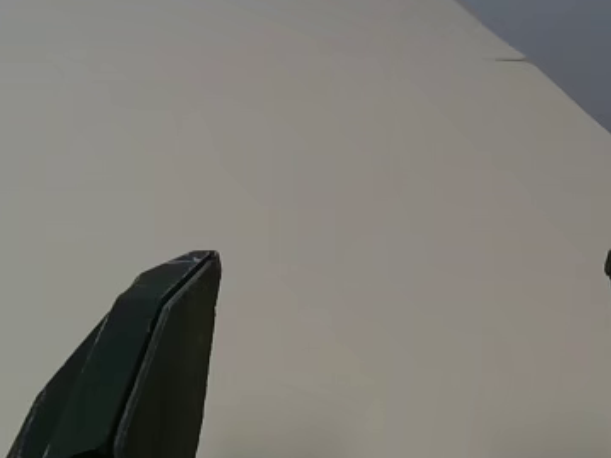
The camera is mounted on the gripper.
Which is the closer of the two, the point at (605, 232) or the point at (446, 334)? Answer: the point at (446, 334)
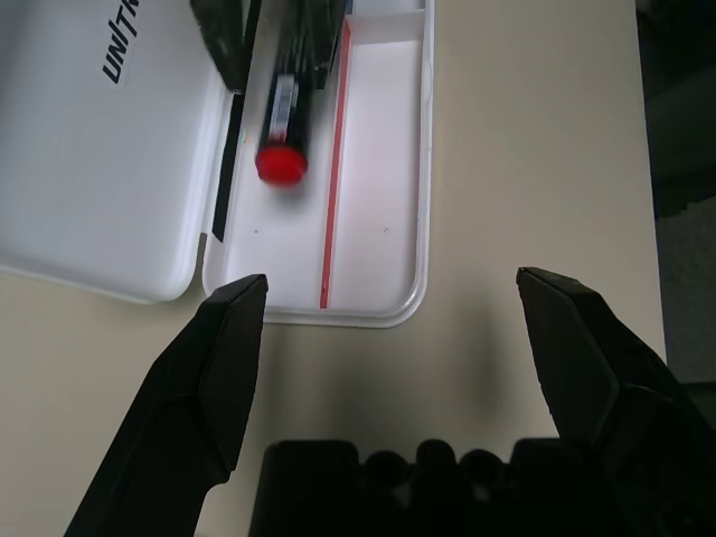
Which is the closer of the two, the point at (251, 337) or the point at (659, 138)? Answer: the point at (251, 337)
